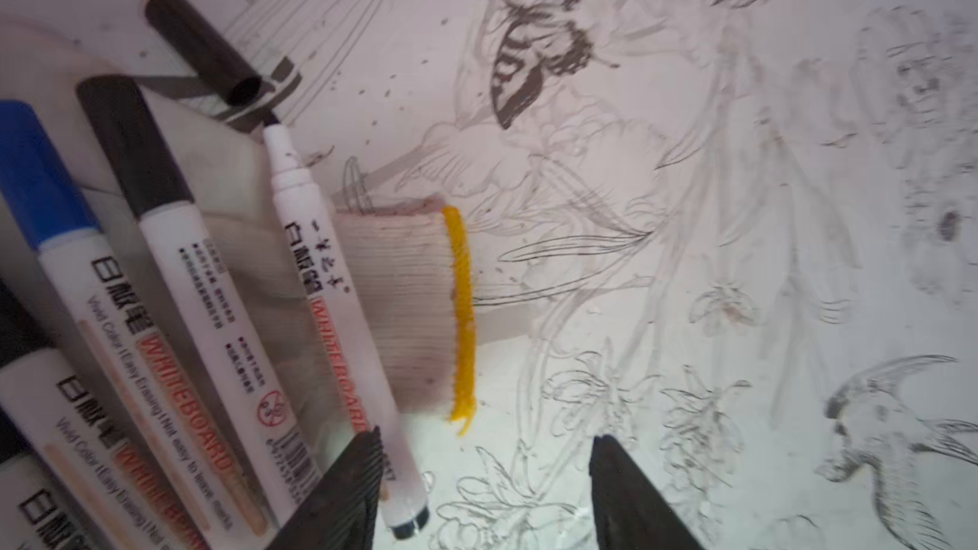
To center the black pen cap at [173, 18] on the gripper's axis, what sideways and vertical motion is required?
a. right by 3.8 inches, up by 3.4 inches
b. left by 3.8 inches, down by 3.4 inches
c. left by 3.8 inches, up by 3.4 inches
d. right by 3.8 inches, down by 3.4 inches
c. left by 3.8 inches, up by 3.4 inches
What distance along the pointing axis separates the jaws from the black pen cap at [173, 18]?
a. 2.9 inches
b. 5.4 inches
a. 2.9 inches
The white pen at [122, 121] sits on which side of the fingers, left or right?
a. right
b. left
b. left
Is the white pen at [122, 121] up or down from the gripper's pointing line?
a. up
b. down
a. up
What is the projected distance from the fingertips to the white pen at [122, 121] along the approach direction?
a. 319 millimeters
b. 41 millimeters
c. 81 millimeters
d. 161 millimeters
b. 41 millimeters
